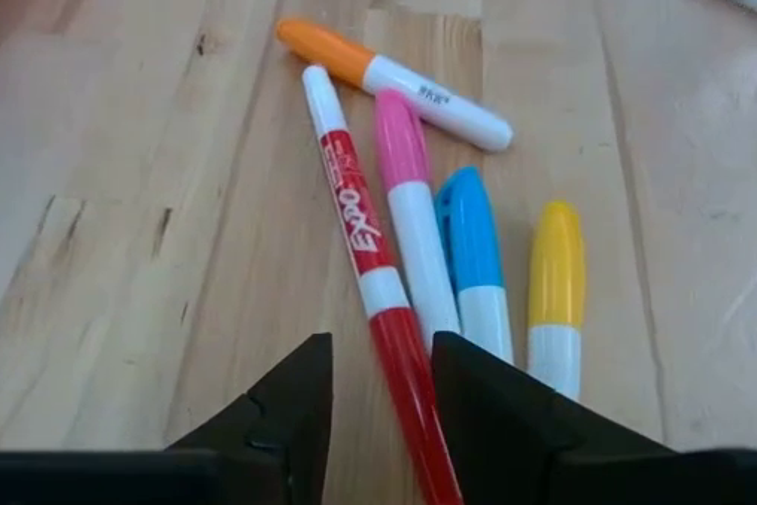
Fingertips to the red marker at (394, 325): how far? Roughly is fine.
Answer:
0.01 metres
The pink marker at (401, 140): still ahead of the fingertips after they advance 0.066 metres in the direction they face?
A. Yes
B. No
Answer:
B.
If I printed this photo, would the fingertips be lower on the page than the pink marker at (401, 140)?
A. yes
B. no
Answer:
A.
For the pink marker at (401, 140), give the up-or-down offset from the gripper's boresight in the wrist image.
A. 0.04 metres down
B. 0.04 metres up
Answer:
B.
